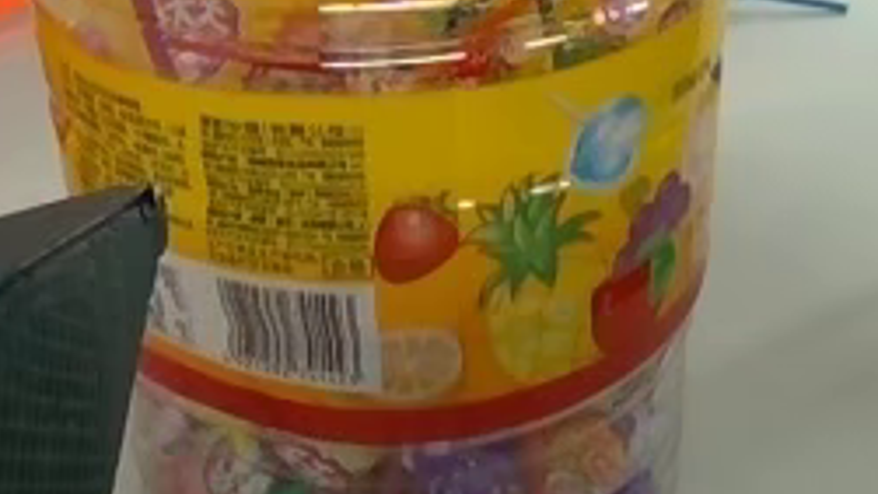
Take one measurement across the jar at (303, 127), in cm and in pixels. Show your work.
Actual size ≈ 12.2 cm
Edges: (54, 104), (713, 166)
Size in pixels = √((713 − 54)² + (166 − 104)²) = 662 px
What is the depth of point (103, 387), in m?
0.09
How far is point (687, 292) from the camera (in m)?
0.28
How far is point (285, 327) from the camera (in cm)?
24.2
